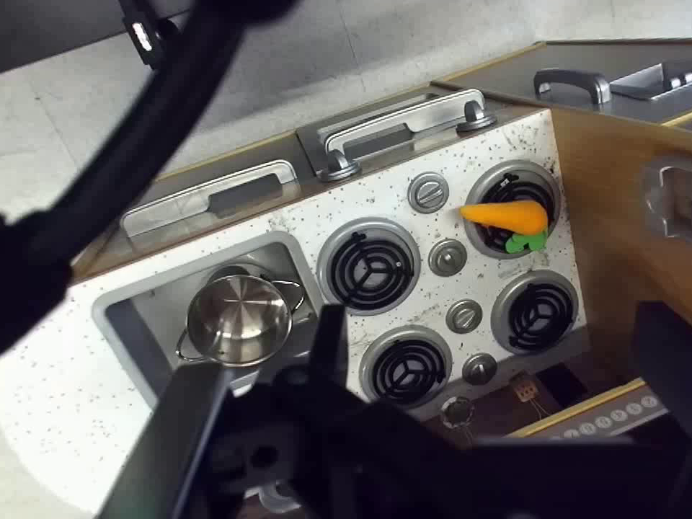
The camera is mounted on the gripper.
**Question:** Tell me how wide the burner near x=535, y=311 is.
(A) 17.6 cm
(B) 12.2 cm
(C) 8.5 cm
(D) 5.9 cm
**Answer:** B

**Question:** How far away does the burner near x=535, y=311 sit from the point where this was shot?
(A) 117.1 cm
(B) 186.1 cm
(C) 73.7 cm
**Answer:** C

